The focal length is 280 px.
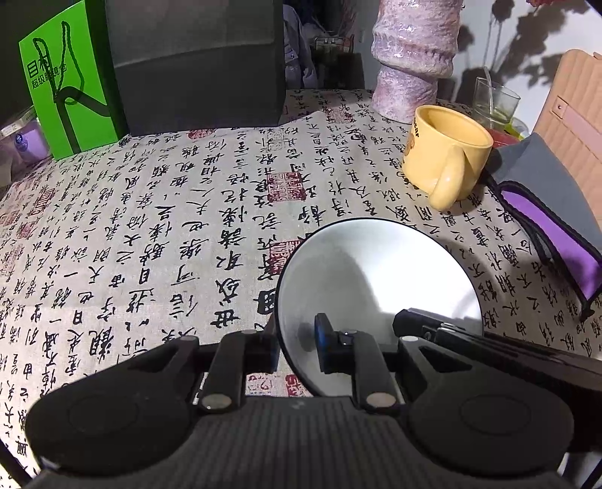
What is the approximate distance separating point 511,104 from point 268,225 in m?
0.474

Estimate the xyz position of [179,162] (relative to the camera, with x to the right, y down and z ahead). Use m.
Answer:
(-0.156, -0.114, 0.329)

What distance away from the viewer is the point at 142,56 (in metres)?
0.287

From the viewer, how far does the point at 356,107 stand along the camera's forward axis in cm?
44.4

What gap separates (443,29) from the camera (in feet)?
0.882

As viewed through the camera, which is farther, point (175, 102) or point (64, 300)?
point (175, 102)

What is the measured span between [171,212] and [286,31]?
90.8 centimetres

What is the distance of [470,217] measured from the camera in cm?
27.3

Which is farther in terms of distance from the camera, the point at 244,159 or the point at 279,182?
the point at 244,159

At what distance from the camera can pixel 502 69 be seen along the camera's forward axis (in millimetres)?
460

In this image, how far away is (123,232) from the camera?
0.255m

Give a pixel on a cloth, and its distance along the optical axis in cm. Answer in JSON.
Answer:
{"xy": [158, 225], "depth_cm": 26.1}

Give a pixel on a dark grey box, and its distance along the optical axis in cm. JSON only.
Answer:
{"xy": [196, 63], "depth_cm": 30.5}

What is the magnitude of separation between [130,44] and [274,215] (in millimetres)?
347

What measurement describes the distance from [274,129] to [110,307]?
30.4 centimetres

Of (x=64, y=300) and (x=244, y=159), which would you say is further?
(x=244, y=159)

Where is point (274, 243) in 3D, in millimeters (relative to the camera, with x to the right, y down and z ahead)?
(-22, -6, 245)

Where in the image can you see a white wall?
(504,33)

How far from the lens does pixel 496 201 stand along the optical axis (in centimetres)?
28.3

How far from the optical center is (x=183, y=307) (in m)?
0.204

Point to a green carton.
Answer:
[71, 94]
